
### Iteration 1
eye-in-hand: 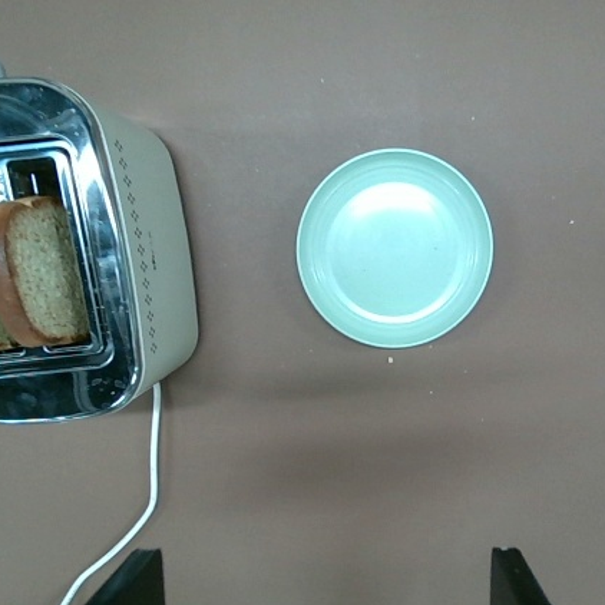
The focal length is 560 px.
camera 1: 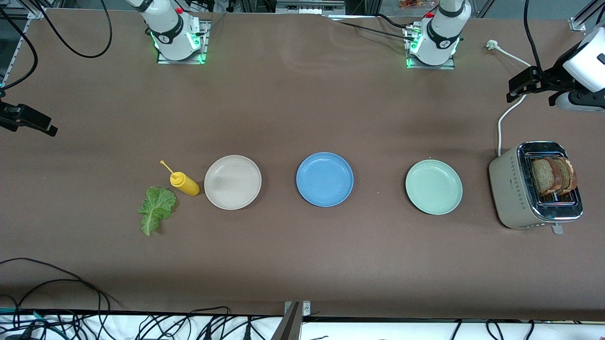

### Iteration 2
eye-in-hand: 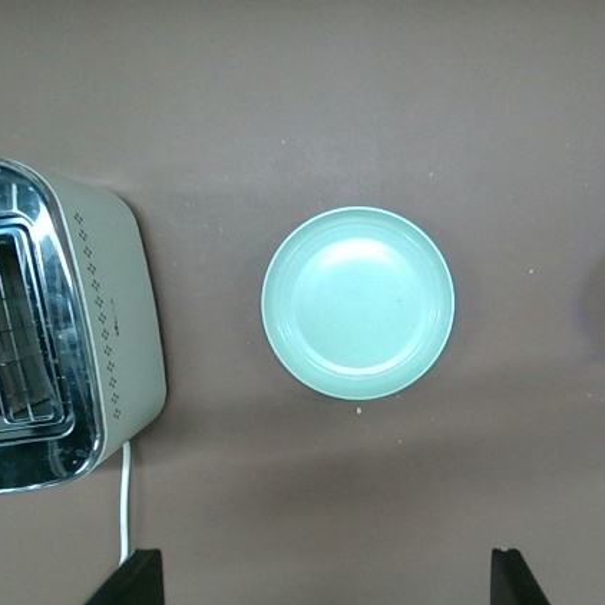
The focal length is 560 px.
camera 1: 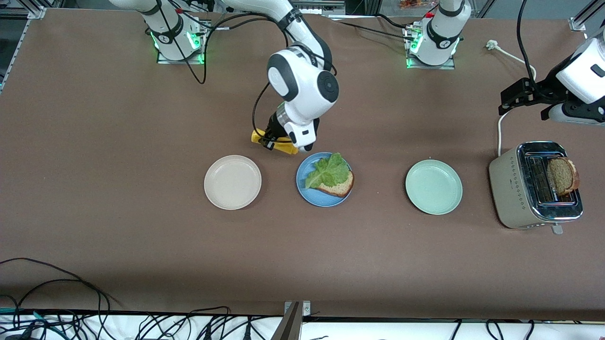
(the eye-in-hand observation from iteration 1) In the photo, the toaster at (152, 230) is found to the left of the gripper.
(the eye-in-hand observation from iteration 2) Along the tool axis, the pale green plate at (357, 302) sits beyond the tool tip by 43 centimeters.
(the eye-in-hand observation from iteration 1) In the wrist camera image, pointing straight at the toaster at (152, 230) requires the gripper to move up.
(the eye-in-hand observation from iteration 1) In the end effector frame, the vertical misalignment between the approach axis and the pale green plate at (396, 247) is 13 centimeters up.
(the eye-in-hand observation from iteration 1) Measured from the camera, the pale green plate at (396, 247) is 58 centimeters away.
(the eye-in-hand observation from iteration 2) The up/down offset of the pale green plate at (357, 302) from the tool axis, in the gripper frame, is 8 centimeters up.
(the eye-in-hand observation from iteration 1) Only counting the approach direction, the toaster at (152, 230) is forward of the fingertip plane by 32 centimeters.
